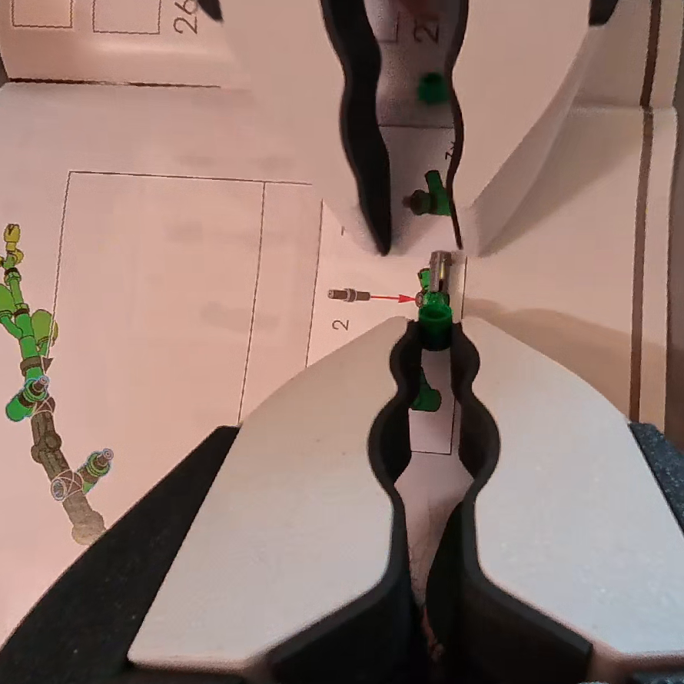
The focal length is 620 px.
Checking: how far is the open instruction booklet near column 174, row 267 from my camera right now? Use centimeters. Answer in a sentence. Relative to the camera, the open instruction booklet near column 174, row 267 sits at a depth of 16.5 cm.
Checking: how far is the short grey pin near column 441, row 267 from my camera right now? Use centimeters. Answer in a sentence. Relative to the camera, the short grey pin near column 441, row 267 sits at a depth of 14.6 cm.
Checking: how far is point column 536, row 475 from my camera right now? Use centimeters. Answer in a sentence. Relative to the camera, point column 536, row 475 sits at a depth of 8.2 cm.
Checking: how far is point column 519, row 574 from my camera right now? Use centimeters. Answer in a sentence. Relative to the camera, point column 519, row 574 sits at a depth of 6.9 cm.
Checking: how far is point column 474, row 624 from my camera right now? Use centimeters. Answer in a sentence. Relative to the camera, point column 474, row 624 sits at a depth of 7.0 cm.
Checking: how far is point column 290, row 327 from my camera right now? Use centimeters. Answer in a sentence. Relative to the camera, point column 290, row 327 sits at a depth of 15.4 cm.
